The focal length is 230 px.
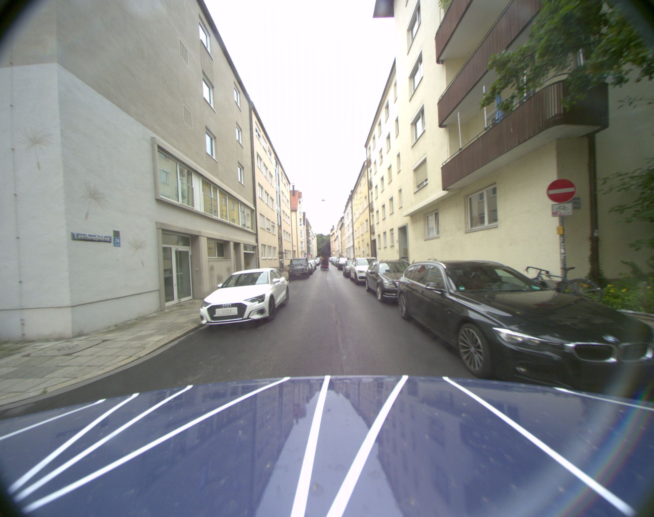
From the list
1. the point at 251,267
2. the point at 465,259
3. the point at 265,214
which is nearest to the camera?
the point at 465,259

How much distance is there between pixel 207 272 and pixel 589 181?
13414 millimetres

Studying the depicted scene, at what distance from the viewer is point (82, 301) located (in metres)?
5.41

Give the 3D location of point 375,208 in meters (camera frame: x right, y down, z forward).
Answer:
(5.44, -6.12, 26.74)

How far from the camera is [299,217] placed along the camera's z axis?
174 ft

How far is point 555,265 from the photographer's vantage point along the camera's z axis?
598 centimetres

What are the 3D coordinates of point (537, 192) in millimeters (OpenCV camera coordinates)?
(5773, -1880, 6347)

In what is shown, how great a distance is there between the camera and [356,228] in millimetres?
42923

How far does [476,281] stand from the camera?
4643 millimetres

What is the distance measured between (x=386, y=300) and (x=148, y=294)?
25.1 feet

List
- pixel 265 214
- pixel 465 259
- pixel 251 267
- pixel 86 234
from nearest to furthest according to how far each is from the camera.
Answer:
pixel 86 234 → pixel 465 259 → pixel 251 267 → pixel 265 214

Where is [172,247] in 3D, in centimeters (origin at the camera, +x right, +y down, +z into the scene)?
(-694, -59, 1026)

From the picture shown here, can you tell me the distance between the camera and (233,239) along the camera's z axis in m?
14.3

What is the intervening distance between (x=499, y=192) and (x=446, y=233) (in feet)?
12.1

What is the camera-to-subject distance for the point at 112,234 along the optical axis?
20.6 ft

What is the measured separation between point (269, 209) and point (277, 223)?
3.89 meters

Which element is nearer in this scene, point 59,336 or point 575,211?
point 59,336

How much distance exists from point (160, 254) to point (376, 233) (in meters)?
22.1

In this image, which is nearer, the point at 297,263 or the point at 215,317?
the point at 215,317

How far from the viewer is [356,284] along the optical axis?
13522mm

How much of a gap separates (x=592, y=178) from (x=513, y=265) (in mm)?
2796

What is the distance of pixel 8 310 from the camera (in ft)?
16.7

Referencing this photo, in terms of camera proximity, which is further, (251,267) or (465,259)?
(251,267)
